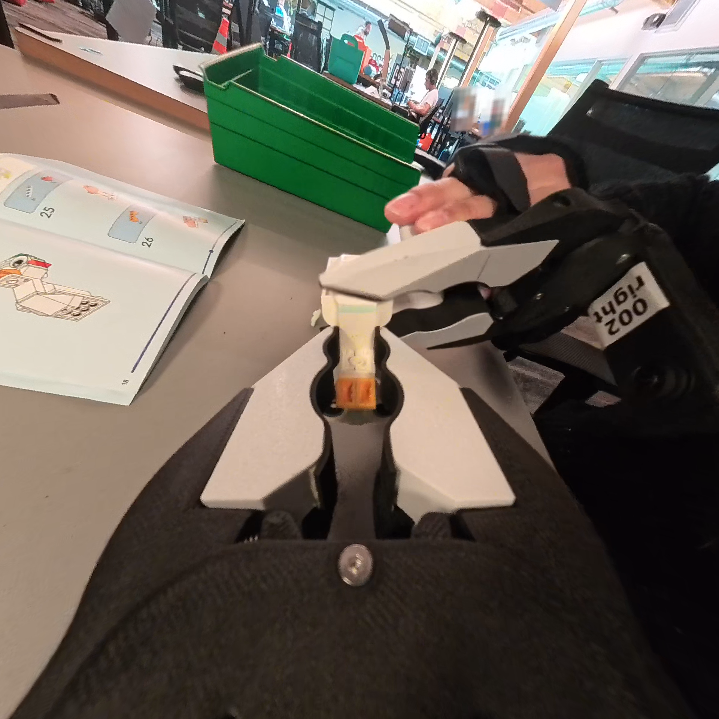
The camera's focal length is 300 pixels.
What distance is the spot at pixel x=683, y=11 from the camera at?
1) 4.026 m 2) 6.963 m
1
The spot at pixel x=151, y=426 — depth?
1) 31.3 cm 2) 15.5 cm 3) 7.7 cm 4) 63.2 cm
2
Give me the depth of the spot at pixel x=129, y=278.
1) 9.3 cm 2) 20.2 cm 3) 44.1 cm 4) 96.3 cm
2
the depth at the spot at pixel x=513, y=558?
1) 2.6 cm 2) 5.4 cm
2
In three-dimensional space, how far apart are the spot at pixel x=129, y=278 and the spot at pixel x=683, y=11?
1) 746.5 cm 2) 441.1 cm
1
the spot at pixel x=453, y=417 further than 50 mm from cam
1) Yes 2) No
1
